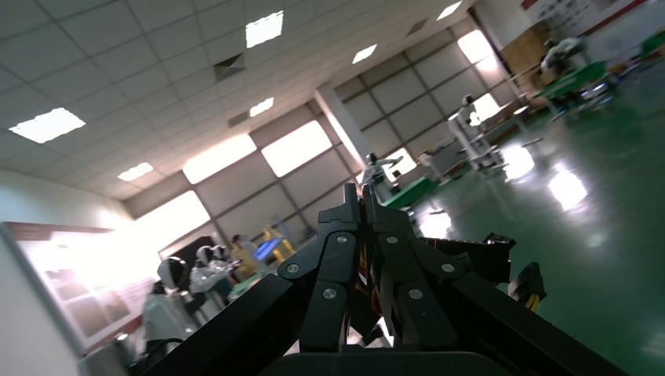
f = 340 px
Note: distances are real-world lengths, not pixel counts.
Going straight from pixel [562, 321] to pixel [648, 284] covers 0.49 meters.
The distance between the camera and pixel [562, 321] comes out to 2.09 meters.
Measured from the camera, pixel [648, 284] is 1.94 meters away.
